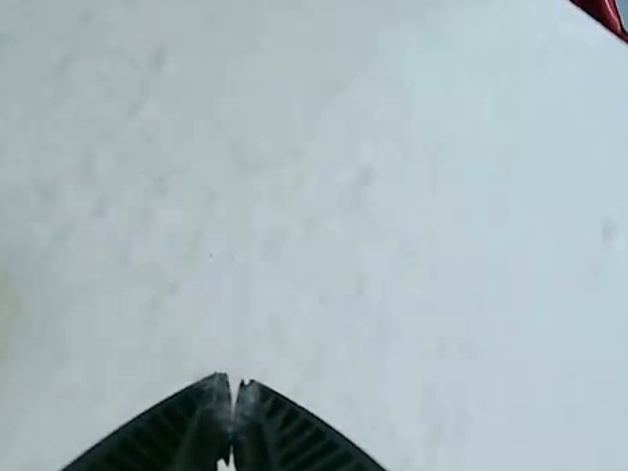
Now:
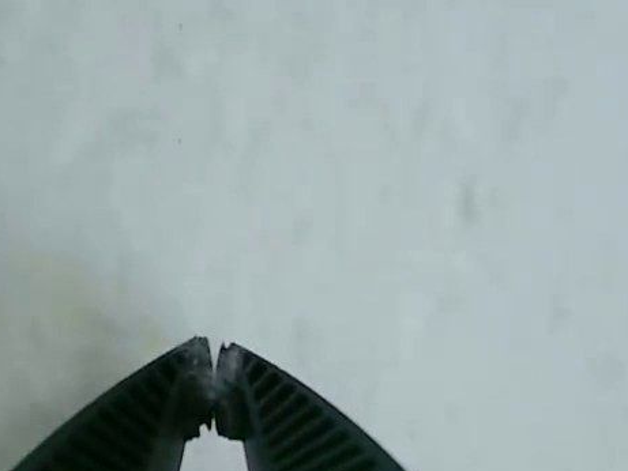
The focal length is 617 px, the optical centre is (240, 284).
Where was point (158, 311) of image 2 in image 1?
hidden
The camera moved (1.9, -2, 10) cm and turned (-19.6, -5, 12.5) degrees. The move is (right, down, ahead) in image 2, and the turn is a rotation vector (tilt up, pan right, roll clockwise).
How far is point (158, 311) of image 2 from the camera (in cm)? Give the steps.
In image 1: hidden, so can't triangulate
Depth ≈ 19.7 cm
